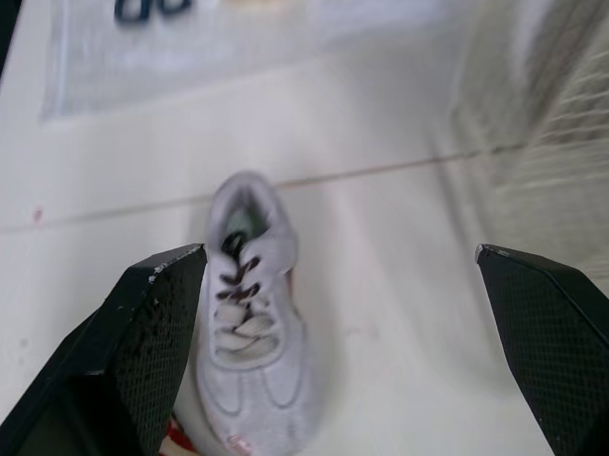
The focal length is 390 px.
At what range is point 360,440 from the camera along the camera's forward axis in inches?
8.81

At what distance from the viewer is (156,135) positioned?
33.4cm

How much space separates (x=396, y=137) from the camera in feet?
1.01

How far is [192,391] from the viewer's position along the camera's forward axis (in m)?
0.24

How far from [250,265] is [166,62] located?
24.7cm

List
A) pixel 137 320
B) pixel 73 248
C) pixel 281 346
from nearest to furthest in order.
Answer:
pixel 137 320, pixel 281 346, pixel 73 248

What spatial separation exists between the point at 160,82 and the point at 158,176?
100mm

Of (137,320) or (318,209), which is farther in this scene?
(318,209)

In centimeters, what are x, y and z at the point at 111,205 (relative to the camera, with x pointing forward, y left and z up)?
(31.1, 15.3, 1.8)

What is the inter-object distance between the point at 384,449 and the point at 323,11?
1.191 feet

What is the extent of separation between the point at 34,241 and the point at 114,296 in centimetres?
29.4

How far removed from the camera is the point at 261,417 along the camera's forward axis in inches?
8.39

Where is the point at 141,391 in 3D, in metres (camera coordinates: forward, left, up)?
(0.064, 0.027, -0.027)

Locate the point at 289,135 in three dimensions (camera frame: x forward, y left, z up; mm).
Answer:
(320, 12, 76)

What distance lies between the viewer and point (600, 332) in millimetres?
60

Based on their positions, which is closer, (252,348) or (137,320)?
(137,320)

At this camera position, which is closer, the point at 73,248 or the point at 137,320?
the point at 137,320

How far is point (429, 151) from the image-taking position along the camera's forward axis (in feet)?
0.98

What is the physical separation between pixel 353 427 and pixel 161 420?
0.18 metres

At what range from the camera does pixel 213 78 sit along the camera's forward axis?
351 mm

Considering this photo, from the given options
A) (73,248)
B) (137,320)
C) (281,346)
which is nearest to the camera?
(137,320)

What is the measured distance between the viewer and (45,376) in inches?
2.28

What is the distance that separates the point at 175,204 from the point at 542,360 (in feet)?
0.90
